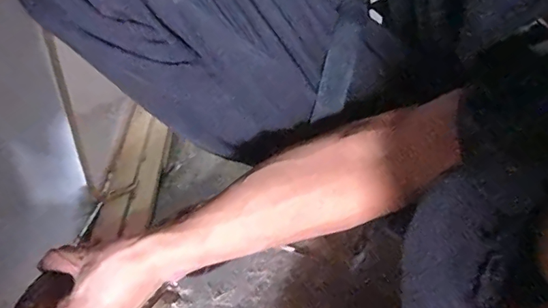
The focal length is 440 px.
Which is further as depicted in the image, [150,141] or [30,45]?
[150,141]

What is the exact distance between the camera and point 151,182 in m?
0.59

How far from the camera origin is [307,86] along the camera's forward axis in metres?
0.36

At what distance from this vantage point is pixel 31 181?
512mm

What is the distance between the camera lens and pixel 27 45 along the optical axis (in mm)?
455

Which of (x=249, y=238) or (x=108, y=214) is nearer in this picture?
(x=249, y=238)

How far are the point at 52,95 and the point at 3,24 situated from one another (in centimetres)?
8.9

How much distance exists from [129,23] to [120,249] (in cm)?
19.0

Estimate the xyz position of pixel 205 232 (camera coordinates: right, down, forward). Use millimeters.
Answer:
(-56, 64, 357)

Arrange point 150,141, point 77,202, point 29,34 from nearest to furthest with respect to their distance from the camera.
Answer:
point 29,34 → point 77,202 → point 150,141

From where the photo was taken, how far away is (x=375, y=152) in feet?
0.98

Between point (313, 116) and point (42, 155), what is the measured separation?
0.33 meters

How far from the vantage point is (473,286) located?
176 millimetres

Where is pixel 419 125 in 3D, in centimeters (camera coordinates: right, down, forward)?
(9.4, -1.9, 28.3)

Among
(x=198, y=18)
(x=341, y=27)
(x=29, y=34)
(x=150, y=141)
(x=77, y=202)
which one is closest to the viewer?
(x=198, y=18)

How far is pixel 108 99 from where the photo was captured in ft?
2.28

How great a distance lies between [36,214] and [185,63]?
0.31 meters

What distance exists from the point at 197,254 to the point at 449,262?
8.95 inches

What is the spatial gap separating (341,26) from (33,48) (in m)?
0.33

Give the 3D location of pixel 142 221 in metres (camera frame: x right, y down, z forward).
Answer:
(-0.165, 0.084, 0.549)

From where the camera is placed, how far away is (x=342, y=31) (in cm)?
35.6

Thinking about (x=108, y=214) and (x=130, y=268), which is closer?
(x=130, y=268)

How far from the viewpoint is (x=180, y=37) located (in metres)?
0.33
